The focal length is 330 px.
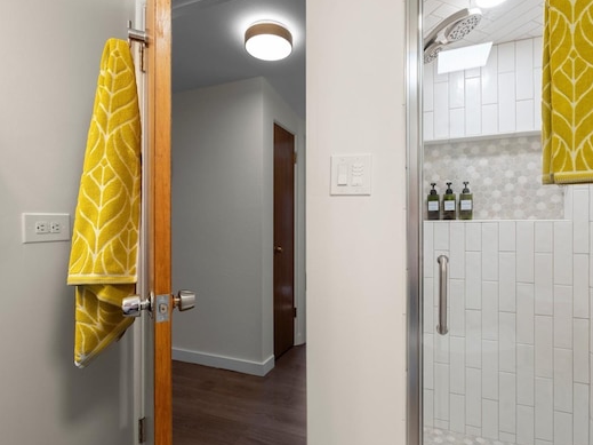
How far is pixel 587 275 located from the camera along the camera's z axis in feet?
4.28

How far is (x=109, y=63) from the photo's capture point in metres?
1.04

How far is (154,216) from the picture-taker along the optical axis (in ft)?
2.42

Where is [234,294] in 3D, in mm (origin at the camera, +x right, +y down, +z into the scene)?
(-494, 584, 2654)

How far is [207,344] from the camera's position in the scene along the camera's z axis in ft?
9.06

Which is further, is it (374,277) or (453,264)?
(453,264)

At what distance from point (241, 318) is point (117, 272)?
70.0 inches

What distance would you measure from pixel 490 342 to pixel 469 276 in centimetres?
33

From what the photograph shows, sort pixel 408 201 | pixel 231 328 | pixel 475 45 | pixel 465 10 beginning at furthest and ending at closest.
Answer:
pixel 231 328, pixel 475 45, pixel 465 10, pixel 408 201

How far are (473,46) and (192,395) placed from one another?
8.45ft

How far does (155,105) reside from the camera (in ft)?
2.43

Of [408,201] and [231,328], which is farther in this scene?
[231,328]

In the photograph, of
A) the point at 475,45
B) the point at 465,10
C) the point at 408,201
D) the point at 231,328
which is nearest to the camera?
the point at 408,201

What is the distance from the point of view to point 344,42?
37.6 inches

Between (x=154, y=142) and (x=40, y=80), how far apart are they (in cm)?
68

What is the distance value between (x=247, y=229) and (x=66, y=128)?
155 centimetres

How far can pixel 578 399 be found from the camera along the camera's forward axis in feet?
4.29

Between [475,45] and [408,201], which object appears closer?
[408,201]

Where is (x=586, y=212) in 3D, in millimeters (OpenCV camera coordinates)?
(1138, -40, 1233)

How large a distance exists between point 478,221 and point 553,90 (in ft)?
2.67

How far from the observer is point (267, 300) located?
2637 mm

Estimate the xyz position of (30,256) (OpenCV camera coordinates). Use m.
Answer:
(-0.84, 0.11, 1.07)

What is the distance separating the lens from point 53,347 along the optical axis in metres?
1.12
